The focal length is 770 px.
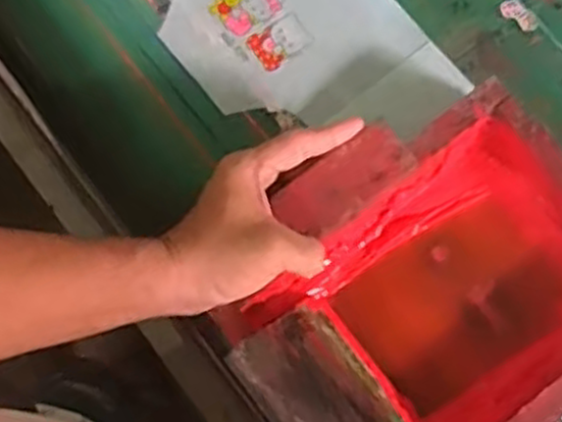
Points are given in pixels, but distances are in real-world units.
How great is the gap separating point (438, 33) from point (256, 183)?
23.4cm

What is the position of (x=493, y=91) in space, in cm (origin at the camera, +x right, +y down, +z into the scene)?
(15.4, -8.6, 55.9)

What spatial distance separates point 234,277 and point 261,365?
0.195 feet

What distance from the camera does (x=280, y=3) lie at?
25.49 inches

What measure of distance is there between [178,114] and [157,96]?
27 mm

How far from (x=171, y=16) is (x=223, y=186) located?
216 mm

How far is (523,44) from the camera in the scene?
631 millimetres

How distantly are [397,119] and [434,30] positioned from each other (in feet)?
0.277

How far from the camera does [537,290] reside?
1.834ft

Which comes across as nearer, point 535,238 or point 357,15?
point 535,238

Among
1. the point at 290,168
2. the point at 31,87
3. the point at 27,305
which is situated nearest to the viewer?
the point at 27,305

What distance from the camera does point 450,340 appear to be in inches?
22.06

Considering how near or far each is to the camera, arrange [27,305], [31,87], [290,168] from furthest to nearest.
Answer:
[31,87]
[290,168]
[27,305]

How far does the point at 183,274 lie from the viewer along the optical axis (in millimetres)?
489

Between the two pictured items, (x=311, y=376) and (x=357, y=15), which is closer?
(x=311, y=376)

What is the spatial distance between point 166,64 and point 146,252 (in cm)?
22.4

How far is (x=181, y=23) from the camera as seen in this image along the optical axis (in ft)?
2.139

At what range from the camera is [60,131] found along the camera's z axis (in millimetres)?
699

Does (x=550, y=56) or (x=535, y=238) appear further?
(x=550, y=56)

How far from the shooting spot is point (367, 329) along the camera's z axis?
22.42 inches

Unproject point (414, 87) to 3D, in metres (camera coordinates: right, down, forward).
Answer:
(0.107, -0.099, 0.623)

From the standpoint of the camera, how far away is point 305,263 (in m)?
0.494

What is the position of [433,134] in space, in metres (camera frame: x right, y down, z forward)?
(0.109, -0.054, 0.555)
